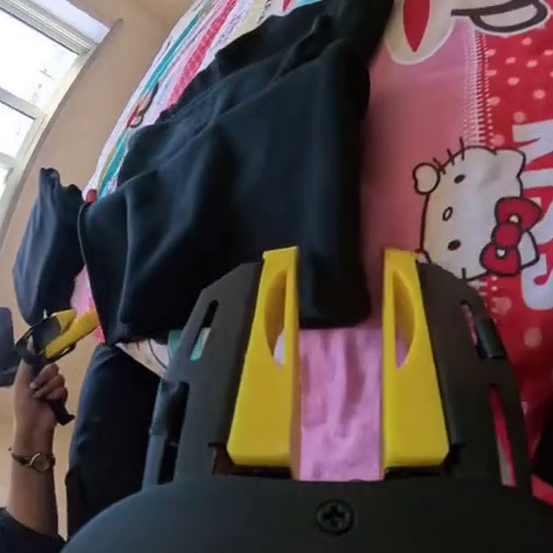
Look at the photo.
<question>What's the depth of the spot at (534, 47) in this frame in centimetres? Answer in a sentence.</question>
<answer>It's about 14.4 cm away.</answer>
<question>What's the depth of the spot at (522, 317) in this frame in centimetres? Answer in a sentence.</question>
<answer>It's about 11.4 cm away.</answer>
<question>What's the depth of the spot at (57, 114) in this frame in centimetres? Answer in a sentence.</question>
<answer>It's about 139.2 cm away.</answer>
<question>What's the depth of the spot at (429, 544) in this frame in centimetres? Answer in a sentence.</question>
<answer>It's about 3.8 cm away.</answer>
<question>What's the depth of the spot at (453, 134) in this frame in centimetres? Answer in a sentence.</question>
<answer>It's about 16.8 cm away.</answer>
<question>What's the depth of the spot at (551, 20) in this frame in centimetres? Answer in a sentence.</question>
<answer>It's about 13.7 cm away.</answer>
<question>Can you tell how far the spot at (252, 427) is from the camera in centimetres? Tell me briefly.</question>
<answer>Around 6.7 cm.</answer>
